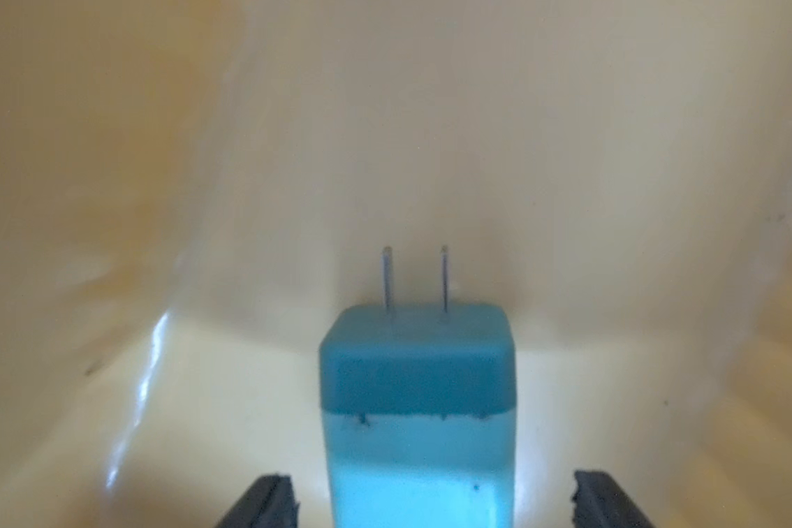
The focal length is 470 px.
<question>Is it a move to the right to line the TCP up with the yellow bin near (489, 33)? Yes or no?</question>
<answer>Yes</answer>
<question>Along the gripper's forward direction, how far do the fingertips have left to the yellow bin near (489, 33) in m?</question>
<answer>Approximately 0.052 m</answer>
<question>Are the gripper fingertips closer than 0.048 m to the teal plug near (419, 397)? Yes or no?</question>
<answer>Yes</answer>
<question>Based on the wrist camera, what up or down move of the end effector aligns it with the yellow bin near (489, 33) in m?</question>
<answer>Up 0.077 m</answer>
